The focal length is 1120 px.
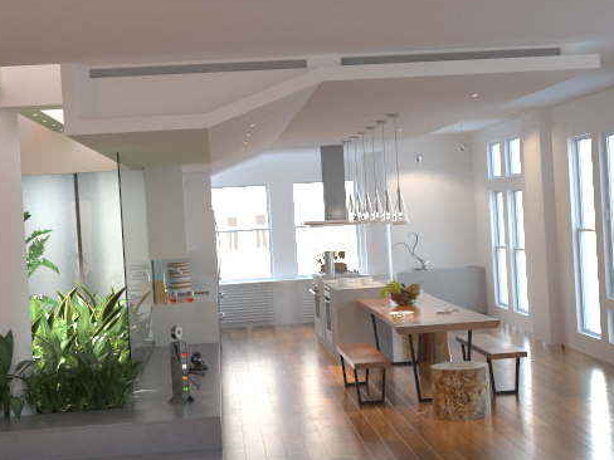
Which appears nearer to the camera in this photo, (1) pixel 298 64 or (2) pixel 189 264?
(1) pixel 298 64

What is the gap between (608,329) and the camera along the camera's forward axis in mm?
11185

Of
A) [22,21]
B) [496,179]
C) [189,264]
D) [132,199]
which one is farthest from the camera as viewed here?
[496,179]

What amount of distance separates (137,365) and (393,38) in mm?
3468

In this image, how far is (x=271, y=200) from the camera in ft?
55.6

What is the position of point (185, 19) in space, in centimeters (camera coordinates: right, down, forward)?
(-61, -105, 558)

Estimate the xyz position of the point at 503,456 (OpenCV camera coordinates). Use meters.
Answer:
(1.31, 1.51, 7.41)

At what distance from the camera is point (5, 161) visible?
8.01m

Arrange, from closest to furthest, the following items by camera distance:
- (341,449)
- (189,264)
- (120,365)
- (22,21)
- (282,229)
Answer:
(22,21), (341,449), (120,365), (189,264), (282,229)

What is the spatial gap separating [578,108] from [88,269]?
5.57 m

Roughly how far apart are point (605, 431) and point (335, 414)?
7.64 feet

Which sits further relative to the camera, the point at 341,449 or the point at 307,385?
the point at 307,385

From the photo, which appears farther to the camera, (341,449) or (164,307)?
(164,307)

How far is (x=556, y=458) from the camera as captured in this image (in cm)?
728

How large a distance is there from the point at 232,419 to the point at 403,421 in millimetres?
1497

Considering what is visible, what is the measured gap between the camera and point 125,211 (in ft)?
29.9

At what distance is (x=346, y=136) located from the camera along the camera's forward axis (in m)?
12.7

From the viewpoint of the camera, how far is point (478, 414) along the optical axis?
8732 millimetres

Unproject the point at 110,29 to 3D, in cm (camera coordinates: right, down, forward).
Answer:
(-101, -103, 575)

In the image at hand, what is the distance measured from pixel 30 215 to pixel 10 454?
4.42m

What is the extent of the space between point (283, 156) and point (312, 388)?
253 inches

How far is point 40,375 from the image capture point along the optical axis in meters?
8.04

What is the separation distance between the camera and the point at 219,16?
5.56 metres
